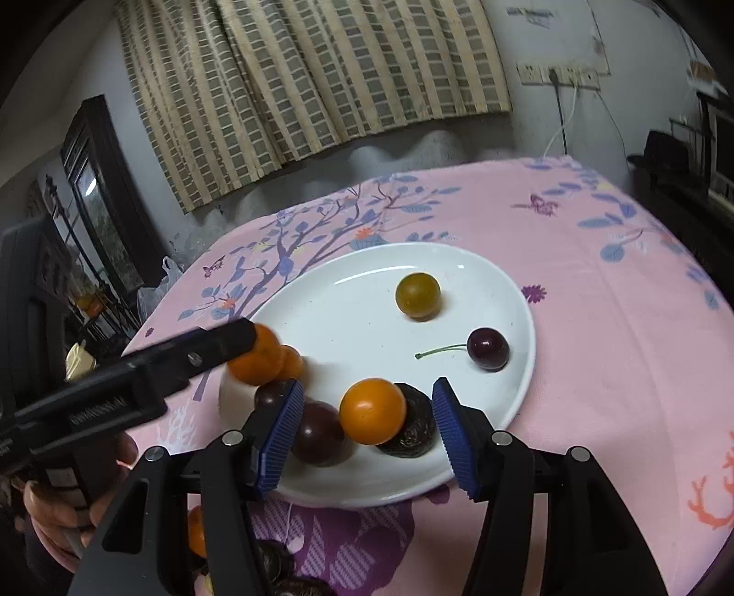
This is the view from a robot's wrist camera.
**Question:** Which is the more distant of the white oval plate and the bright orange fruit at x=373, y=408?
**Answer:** white oval plate

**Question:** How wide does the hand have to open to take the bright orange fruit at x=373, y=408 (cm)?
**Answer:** 3.5

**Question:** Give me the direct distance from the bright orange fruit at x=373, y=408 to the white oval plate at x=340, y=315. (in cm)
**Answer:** 15.4

